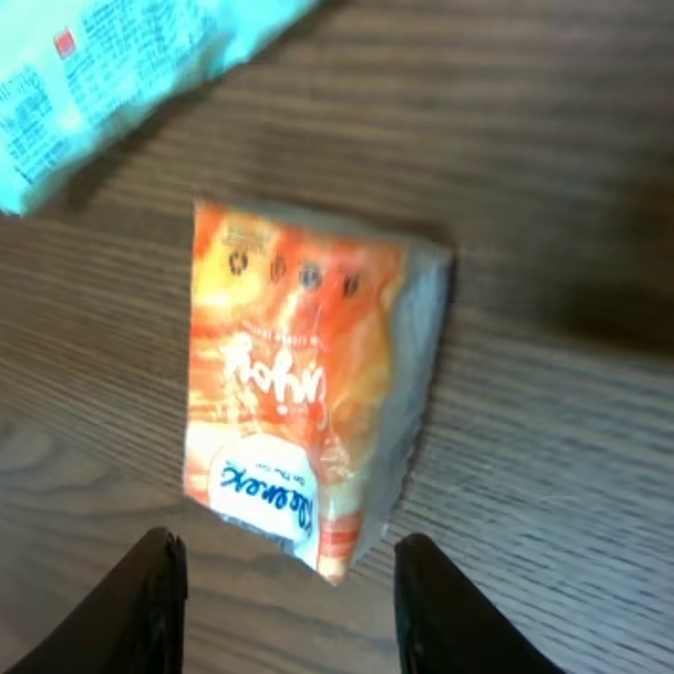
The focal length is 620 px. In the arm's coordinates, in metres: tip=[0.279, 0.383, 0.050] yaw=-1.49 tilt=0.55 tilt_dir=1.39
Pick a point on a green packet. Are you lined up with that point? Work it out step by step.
Green packet: pixel (55, 69)
Spot straight below the gripper: (426, 435)
Offset right in the picture ≈ -0.090 m
Offset up in the picture ≈ 0.081 m
Picture right, in the arm's axes = (cos(yaw), sin(yaw)) = (cos(-1.49), sin(-1.49)) = (0.081, -0.997)
Picture up, in the arm's axes = (-sin(yaw), cos(yaw)) = (0.997, 0.081)
Move = offset right * picture right + offset up * picture up = -0.090 * (0.081, -0.997) + 0.081 * (0.997, 0.081) = (0.073, 0.096) m
Goal = tip + move = (0.279, 0.383) + (0.073, 0.096) = (0.352, 0.479) m
Length of the move = sqrt(0.073^2 + 0.096^2) = 0.121 m
Lined up (within 0.02 m)? 0.121 >= 0.02, so no
